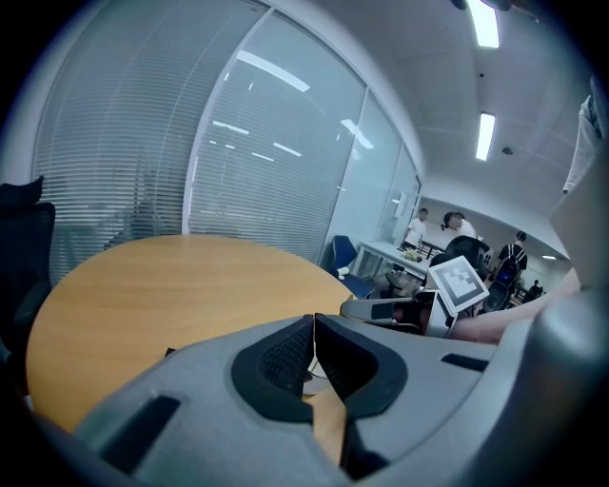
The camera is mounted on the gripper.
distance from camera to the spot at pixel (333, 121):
90.1 centimetres.
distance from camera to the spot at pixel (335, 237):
129.8 centimetres.
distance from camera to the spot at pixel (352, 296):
52.1 centimetres.
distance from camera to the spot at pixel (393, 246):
209.1 centimetres.
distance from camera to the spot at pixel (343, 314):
19.4 centimetres.
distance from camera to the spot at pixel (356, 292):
117.1 centimetres.
